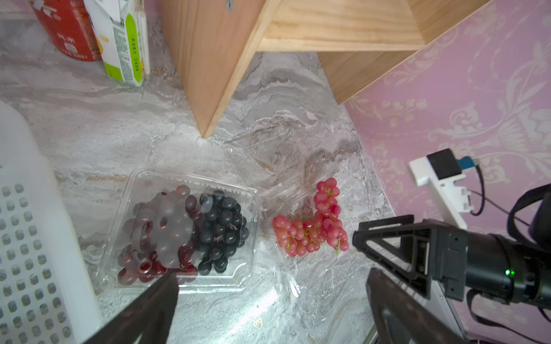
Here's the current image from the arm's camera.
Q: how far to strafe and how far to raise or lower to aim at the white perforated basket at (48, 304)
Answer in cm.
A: left by 24.6, then down by 13.1
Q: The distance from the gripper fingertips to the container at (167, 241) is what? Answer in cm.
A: 17.9
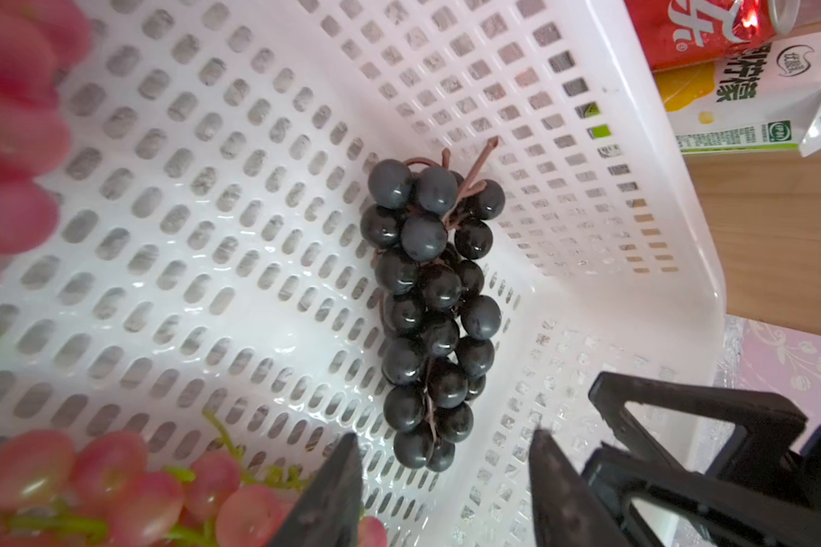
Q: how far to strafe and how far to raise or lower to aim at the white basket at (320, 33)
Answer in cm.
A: left by 4.9, then up by 8.5
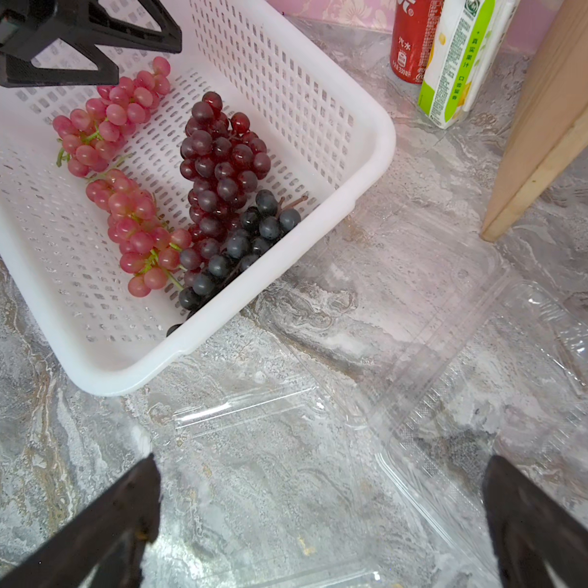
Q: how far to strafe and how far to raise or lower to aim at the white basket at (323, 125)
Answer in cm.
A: right by 0.4, then up by 7.8
